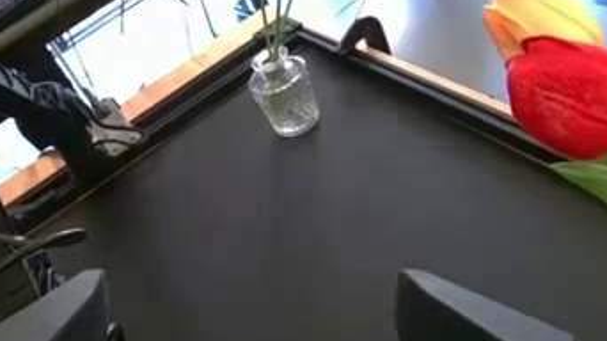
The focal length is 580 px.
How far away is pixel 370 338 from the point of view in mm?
490

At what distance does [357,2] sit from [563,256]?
2379 mm

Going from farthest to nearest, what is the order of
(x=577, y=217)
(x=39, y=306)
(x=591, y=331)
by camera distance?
(x=577, y=217)
(x=591, y=331)
(x=39, y=306)

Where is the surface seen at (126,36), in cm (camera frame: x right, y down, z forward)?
(-103.4, -78.7, 329.2)

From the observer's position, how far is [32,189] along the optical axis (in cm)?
82.0

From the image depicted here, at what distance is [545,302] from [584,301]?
2.6cm

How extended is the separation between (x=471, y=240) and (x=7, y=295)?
0.392 m

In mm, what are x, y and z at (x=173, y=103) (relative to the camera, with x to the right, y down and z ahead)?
(-201, -102, 873)

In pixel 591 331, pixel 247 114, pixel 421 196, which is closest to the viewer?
pixel 591 331

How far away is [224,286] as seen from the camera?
1.914ft

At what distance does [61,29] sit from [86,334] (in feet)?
3.632

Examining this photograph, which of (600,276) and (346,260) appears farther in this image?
(346,260)

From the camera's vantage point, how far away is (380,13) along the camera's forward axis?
103.22 inches

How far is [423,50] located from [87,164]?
5.775ft

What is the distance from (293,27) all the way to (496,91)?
4.192 feet

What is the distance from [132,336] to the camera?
57.0 cm

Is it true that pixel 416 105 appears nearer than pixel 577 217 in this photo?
No

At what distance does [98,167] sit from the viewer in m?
0.795

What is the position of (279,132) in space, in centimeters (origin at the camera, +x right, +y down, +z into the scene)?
(-3.3, -4.8, 74.2)

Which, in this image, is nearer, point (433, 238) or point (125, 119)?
point (433, 238)

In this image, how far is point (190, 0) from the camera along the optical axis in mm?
3356

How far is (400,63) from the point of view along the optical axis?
0.746 metres

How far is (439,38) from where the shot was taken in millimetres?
2337
